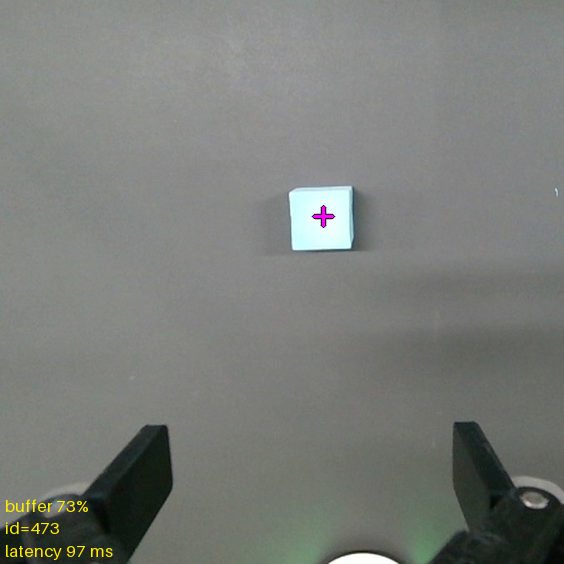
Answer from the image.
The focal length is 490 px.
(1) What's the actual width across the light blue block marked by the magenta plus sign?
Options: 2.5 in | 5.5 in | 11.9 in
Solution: 2.5 in
